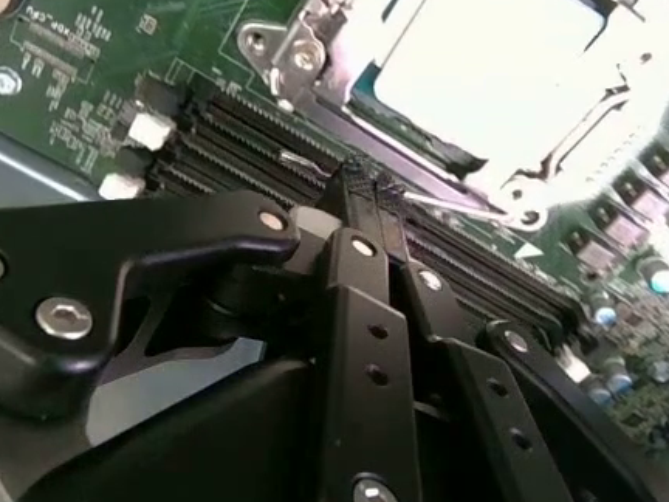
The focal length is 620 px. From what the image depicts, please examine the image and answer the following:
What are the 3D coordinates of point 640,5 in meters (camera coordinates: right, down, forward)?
(0.074, -0.059, 0.149)

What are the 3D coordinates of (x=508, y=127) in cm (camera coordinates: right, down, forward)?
(4.5, -3.2, 16.1)

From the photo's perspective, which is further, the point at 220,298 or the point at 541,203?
the point at 541,203

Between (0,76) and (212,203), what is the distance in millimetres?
95

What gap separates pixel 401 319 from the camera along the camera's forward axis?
9.9cm

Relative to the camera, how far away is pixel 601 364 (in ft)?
0.71

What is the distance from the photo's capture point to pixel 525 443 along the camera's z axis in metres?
0.09

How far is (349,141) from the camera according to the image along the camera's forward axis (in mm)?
170

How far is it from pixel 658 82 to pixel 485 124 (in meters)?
0.05

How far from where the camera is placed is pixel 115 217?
0.299 feet

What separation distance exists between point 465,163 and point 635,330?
9.2 centimetres

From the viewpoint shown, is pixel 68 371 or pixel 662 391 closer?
pixel 68 371

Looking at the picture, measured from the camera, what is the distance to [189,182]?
17.8 cm

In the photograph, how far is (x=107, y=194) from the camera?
6.32 inches

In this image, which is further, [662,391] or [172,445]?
[662,391]

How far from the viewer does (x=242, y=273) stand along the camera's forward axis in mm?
105

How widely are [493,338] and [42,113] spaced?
13.5 centimetres

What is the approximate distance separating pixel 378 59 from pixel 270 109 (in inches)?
1.29

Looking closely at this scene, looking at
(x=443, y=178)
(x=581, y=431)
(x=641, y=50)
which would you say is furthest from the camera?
(x=443, y=178)

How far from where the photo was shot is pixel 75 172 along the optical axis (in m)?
0.18

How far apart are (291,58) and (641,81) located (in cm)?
8.9

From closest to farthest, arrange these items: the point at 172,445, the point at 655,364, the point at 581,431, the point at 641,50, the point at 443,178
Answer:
1. the point at 172,445
2. the point at 581,431
3. the point at 641,50
4. the point at 443,178
5. the point at 655,364

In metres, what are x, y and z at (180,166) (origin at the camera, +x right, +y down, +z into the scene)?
(-0.043, -0.024, 0.171)
